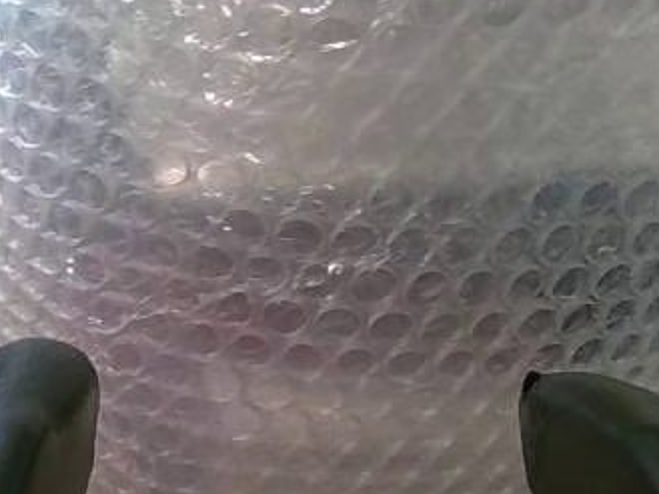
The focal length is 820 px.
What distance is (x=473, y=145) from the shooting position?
4.98 inches

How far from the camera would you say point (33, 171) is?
0.463 feet

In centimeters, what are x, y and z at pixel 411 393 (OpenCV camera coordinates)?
(1.5, 2.7, 15.2)

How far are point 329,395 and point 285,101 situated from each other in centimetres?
5.7

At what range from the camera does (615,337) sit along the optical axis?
0.16 m

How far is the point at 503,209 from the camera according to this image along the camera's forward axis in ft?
0.44

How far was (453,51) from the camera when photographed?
4.62 inches

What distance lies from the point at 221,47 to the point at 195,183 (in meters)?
0.02

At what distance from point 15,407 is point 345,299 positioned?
7.3 cm

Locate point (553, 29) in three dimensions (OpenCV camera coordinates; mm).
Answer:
(32, -31, 121)

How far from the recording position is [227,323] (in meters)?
0.14

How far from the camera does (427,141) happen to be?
0.408 ft

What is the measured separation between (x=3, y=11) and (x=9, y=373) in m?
0.07

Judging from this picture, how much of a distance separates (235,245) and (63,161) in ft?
0.11

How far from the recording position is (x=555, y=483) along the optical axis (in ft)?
0.32

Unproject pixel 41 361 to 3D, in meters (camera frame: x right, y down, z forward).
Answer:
(-0.031, 0.012, 0.086)

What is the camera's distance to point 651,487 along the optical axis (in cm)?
7.3

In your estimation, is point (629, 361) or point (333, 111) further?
point (629, 361)
